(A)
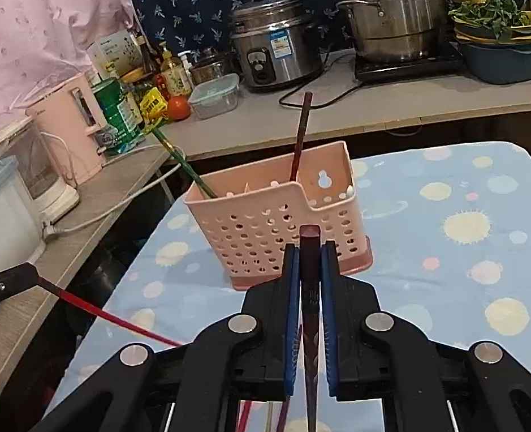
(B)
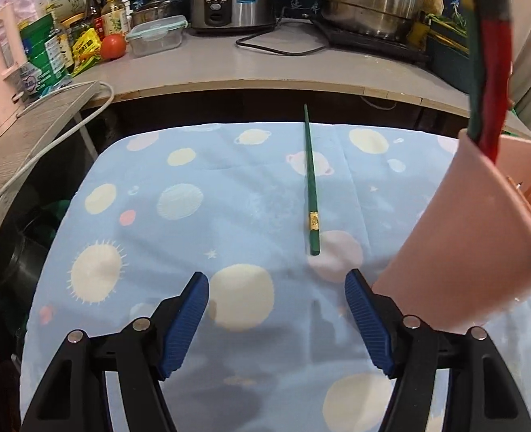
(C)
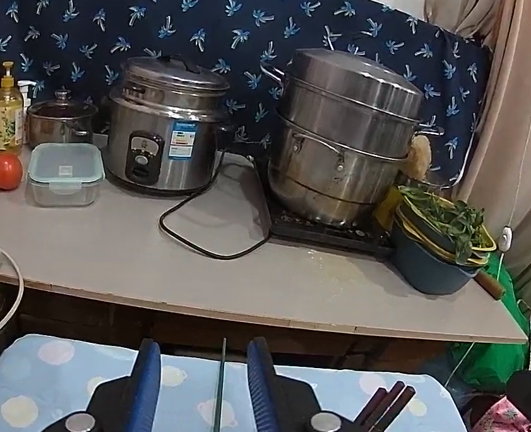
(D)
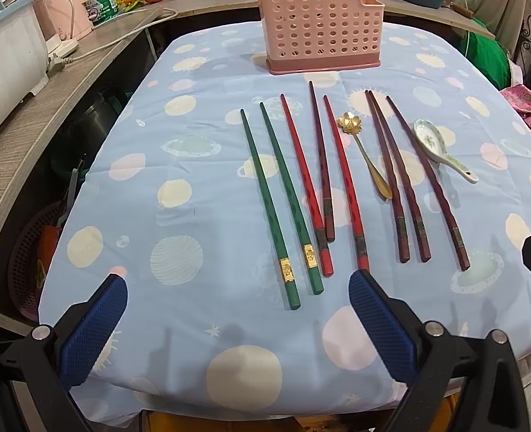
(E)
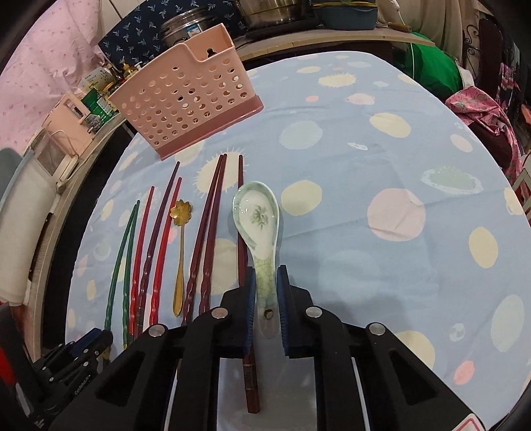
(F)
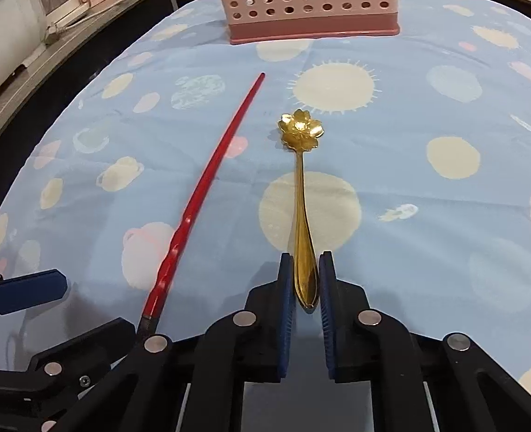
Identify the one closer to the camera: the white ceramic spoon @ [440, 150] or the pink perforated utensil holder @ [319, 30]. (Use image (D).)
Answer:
the white ceramic spoon
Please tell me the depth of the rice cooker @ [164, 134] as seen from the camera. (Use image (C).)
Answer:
71.8 cm
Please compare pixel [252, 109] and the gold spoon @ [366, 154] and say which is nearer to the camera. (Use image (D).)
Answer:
the gold spoon @ [366, 154]
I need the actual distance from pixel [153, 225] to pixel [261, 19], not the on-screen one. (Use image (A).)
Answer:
63.8 cm
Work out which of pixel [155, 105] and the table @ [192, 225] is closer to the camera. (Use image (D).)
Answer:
the table @ [192, 225]
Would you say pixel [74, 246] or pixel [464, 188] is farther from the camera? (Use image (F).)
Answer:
pixel [74, 246]
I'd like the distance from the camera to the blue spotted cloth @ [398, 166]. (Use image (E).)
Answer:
15.1 cm
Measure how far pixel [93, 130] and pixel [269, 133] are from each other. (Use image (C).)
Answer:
49.0 cm
